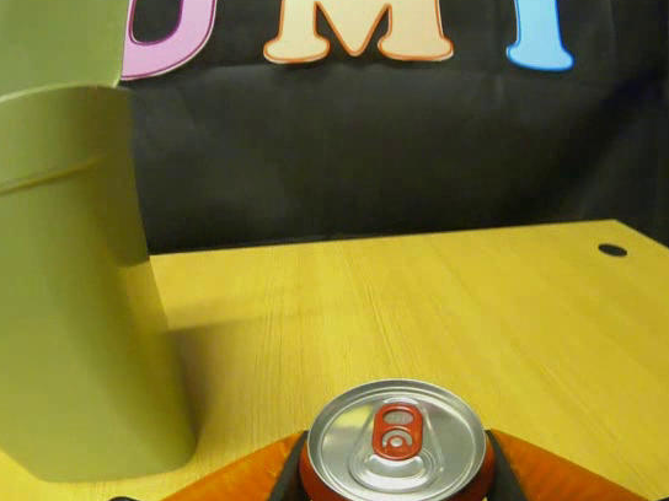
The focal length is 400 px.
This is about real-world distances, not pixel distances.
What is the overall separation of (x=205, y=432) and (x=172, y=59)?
0.667m

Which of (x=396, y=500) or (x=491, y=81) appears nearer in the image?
(x=396, y=500)

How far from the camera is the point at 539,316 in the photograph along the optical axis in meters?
0.391

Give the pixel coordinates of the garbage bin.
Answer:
[21,296]

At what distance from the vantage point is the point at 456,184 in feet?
2.390

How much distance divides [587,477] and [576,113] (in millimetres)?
786

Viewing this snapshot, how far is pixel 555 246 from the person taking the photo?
561 millimetres

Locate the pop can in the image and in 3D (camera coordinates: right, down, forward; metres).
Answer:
(397, 468), at (0.017, 0.077, 0.102)

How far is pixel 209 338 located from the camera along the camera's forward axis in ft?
1.347

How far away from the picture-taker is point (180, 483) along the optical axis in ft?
0.740

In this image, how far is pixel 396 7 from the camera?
57.4 cm

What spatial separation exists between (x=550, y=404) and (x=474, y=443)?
224mm

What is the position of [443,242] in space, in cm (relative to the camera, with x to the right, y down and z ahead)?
(17.4, -1.5, 60.5)

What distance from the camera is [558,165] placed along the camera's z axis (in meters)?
0.685

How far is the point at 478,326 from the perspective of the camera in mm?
390

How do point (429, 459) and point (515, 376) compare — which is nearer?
point (429, 459)

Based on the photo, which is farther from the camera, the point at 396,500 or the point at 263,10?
the point at 263,10

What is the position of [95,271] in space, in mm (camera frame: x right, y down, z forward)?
(-131, 13, 183)

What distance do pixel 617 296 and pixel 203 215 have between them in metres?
0.721
